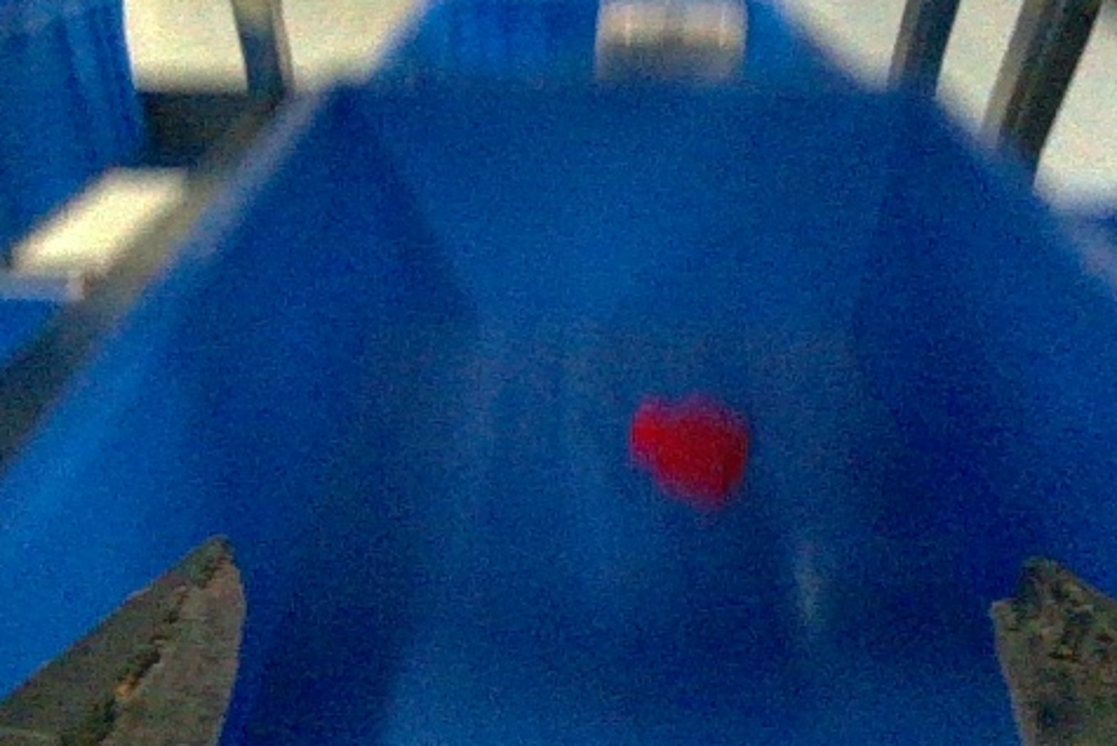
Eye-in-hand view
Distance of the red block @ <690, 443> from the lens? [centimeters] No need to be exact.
Approximately 48cm.
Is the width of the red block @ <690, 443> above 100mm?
No.
